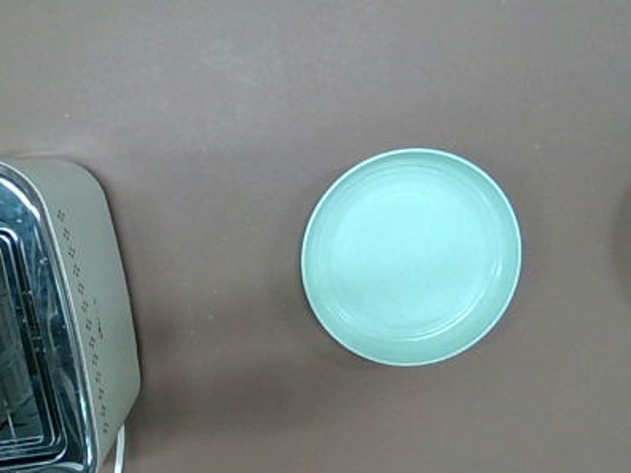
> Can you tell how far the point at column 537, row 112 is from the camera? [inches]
approx. 23.0 inches
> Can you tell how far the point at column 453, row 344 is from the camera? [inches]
approx. 23.1 inches
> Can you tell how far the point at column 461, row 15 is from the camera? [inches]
approx. 22.3 inches
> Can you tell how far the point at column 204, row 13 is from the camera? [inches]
approx. 21.5 inches
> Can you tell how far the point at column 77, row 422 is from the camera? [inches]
approx. 15.8 inches
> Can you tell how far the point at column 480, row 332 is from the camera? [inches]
approx. 23.1 inches
